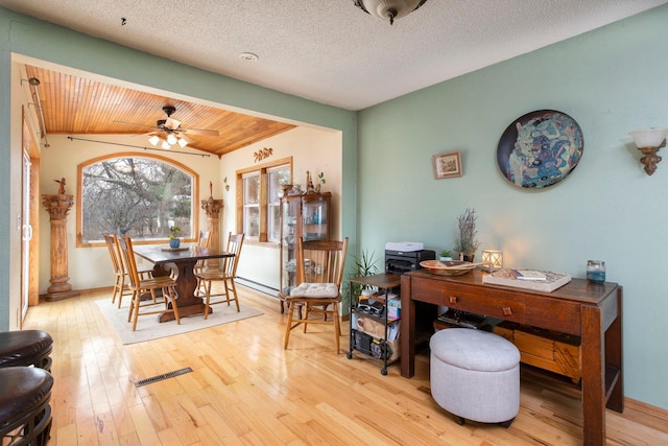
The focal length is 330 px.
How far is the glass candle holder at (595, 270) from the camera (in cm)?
208.0
